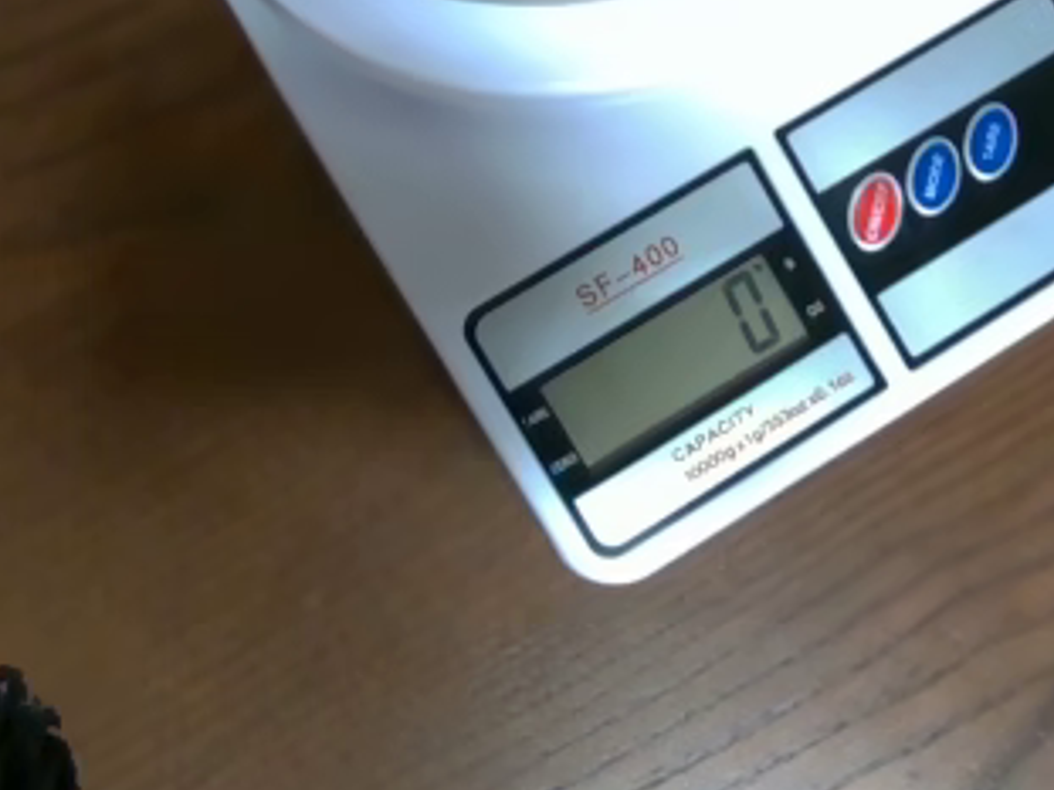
Were the photo reflected across its horizontal midline, where would the scale at (x=737, y=191) end up, left or right?
Right.
Suppose two grippers wait at opposite side edges of the image. Which one, left or right, has the longer reach to the scale at (x=737, y=191)?
Left.
Placing a thin print of this photo face down on a lightbox and looking down through the paper, which side would the display appear on: right or left?
Left.
